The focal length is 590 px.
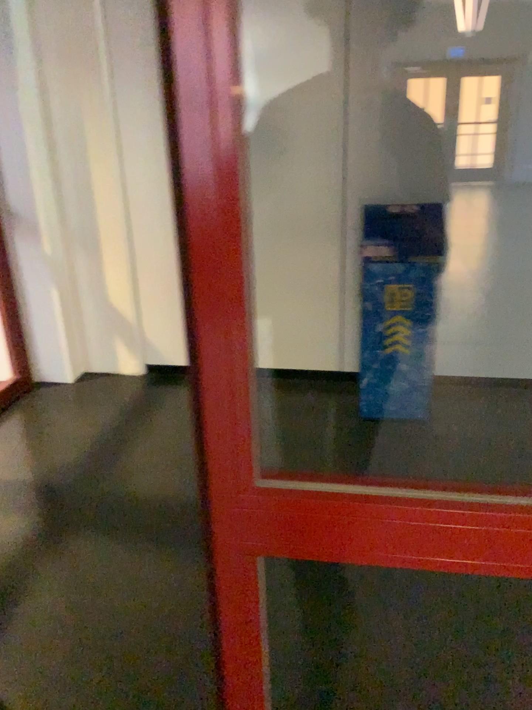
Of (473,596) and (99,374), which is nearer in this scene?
(473,596)

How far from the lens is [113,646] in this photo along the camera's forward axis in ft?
6.04

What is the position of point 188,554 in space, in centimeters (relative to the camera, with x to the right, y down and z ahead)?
(-28, 77, 219)

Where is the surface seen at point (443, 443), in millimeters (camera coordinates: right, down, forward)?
(873, 472, 2900)

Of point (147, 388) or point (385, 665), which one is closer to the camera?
point (385, 665)

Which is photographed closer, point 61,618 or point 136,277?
point 61,618

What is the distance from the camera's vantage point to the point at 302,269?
5.09 ft

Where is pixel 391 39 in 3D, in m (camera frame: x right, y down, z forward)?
(0.60, -1.46, 2.81)

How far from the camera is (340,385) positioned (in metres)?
3.42

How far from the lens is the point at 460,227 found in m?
3.15

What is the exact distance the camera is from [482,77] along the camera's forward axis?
9.46 ft

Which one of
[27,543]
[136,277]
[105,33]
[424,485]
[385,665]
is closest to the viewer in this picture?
[424,485]

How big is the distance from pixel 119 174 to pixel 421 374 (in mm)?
1995

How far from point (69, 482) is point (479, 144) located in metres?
2.56

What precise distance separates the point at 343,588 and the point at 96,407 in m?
1.88

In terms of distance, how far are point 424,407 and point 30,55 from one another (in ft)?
9.02

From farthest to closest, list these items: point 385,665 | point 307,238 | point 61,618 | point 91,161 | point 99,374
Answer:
1. point 99,374
2. point 91,161
3. point 61,618
4. point 385,665
5. point 307,238

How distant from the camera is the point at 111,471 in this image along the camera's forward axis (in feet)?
9.02

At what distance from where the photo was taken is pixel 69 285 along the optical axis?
11.8ft

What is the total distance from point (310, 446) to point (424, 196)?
1.70m

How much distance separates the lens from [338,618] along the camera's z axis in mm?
1910

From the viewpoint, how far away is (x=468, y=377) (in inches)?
135

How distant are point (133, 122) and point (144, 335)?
1.24 meters
